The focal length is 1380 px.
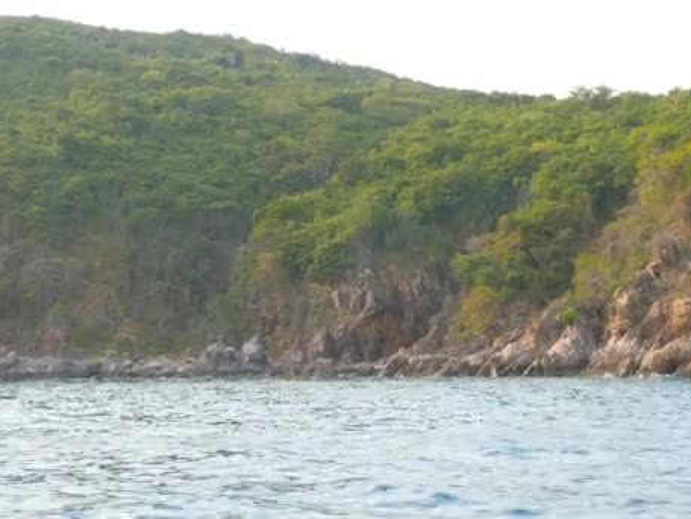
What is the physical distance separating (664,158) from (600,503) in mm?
56274

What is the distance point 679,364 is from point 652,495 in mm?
39726

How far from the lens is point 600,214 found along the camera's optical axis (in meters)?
79.4

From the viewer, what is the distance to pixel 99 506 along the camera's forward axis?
19403 millimetres

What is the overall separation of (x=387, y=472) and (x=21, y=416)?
19282mm

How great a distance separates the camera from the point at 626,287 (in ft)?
216

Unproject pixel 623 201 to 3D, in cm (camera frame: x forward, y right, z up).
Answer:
(7969, 1613, 338)

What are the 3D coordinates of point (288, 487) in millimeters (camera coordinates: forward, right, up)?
(21012, -866, -3478)

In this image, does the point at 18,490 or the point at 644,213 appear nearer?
the point at 18,490

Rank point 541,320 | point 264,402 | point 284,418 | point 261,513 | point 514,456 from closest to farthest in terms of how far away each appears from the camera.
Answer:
point 261,513, point 514,456, point 284,418, point 264,402, point 541,320

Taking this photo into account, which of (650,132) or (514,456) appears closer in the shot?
(514,456)

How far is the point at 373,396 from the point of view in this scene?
4784cm

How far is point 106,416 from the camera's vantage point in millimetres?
38709

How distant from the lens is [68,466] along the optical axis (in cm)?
2462

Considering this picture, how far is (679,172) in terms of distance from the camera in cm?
7123

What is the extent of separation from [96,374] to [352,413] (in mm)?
43151

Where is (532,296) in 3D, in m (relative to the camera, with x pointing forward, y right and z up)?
(74.01, 10.07, -2.00)

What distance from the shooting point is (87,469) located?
24009 mm

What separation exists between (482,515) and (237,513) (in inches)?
130

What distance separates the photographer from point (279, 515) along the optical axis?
18.4 metres

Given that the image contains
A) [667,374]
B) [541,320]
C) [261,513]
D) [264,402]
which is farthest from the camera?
[541,320]

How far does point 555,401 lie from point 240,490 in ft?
71.1

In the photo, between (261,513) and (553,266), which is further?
(553,266)
